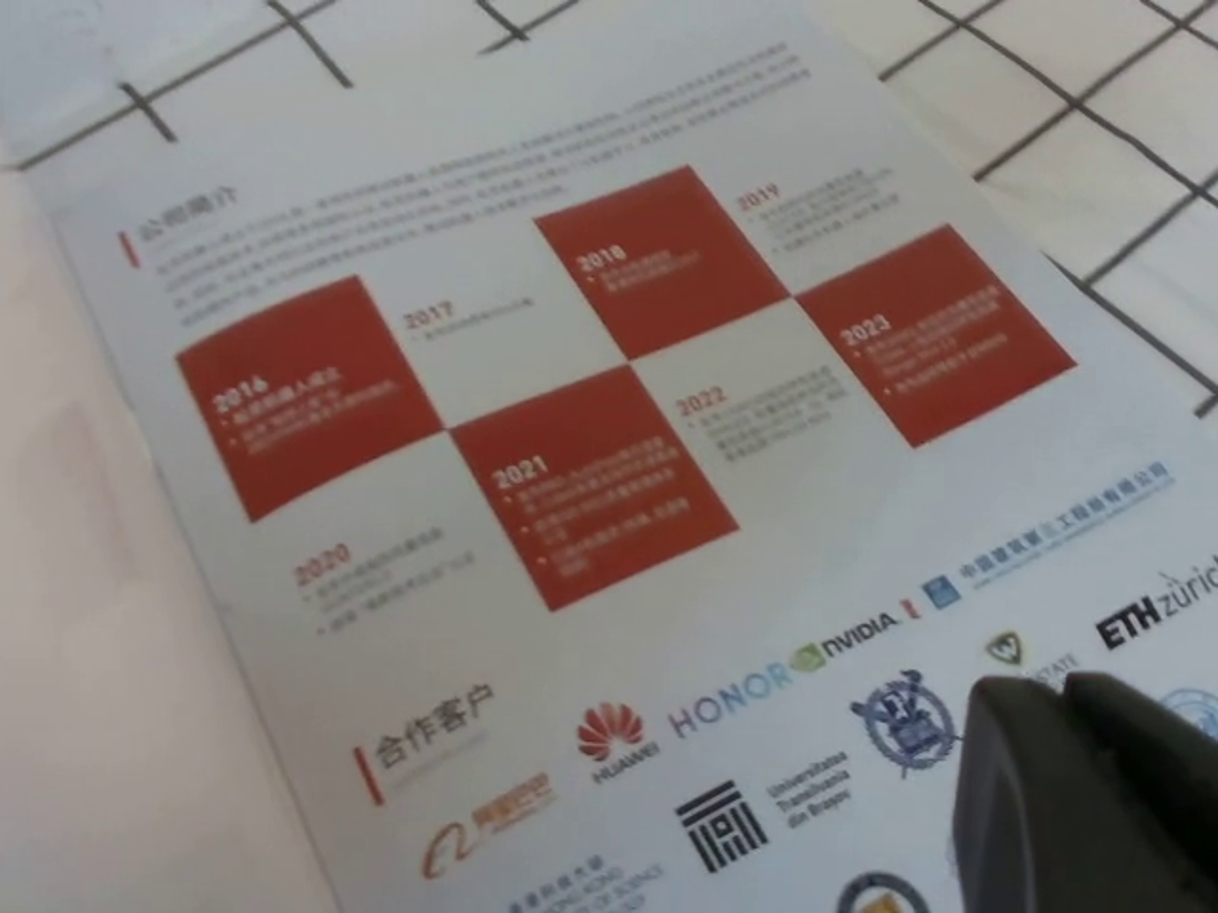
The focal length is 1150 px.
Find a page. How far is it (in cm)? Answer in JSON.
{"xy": [628, 428], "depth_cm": 28.4}
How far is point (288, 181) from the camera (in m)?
0.330
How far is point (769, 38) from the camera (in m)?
0.362
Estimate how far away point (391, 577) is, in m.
0.262
